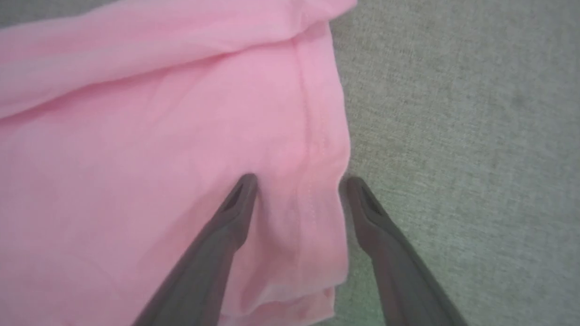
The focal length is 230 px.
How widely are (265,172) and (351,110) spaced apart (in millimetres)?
48

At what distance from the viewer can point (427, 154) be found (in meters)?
0.102

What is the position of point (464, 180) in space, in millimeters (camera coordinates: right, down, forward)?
(77, 8, 101)

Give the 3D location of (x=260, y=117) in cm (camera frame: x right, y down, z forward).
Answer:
(-1.3, -2.1, 10.4)

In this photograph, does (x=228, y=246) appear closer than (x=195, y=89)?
Yes

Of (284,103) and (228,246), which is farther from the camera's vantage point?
(284,103)

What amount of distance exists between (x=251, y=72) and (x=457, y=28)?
0.103 meters

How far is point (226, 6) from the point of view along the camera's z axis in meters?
0.105

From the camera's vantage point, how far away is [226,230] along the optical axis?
76mm

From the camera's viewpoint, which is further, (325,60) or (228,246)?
(325,60)

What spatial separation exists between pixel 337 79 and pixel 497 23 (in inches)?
3.51

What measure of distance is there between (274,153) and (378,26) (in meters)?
0.079

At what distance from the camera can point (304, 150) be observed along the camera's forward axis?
0.334 ft

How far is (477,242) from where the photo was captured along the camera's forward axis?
9.8cm

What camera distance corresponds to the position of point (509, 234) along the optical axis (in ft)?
0.322

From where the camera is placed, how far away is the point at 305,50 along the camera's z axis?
10.6 centimetres

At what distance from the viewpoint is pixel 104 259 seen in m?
0.099

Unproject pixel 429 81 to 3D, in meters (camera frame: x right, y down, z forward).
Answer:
(0.065, -0.038, 0.106)

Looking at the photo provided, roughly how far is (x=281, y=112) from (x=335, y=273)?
0.072 meters

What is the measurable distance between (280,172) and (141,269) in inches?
2.90

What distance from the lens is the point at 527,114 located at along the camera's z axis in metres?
0.104
